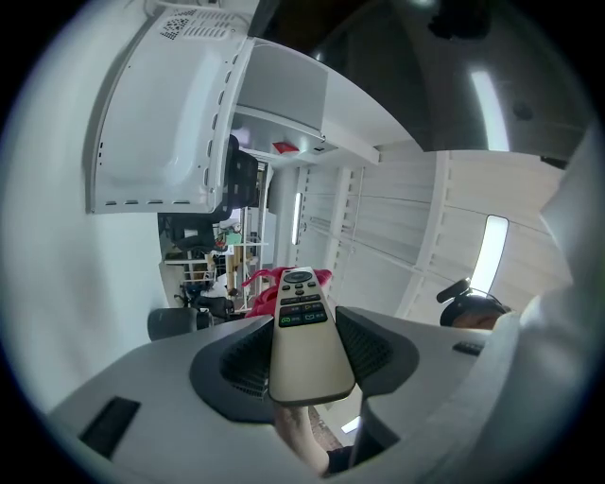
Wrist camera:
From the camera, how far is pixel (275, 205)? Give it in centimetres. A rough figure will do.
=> 410
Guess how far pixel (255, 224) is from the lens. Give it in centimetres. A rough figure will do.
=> 374
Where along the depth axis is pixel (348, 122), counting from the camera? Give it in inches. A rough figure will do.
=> 48
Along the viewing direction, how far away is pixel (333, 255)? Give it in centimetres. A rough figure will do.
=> 270
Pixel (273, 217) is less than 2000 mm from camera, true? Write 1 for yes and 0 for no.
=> 0
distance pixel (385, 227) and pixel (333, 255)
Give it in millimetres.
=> 1137
